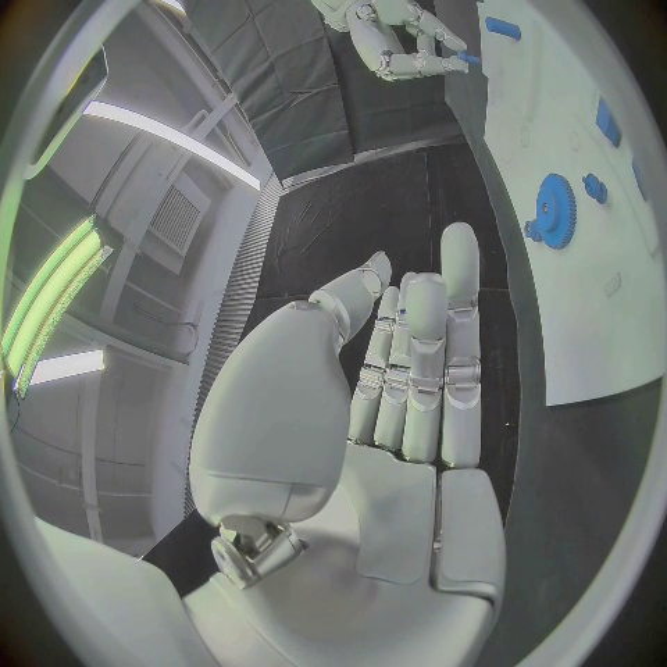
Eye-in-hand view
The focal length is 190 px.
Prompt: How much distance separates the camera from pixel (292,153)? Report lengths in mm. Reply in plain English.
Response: Along the camera's viewing axis, pixel (292,153) is 1035 millimetres out.

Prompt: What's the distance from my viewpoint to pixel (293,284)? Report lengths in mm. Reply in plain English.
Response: Looking through the camera, pixel (293,284) is about 972 millimetres away.

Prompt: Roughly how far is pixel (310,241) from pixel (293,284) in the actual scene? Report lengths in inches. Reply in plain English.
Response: Going straight from pixel (310,241) to pixel (293,284) covers 8.9 inches.

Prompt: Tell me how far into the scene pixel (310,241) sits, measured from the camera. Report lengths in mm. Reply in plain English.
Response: The distance between the lens and pixel (310,241) is 1010 millimetres.

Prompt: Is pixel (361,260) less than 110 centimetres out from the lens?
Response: Yes

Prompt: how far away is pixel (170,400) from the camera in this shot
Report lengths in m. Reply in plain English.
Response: From the viewpoint of this photo, pixel (170,400) is 1.273 metres away.

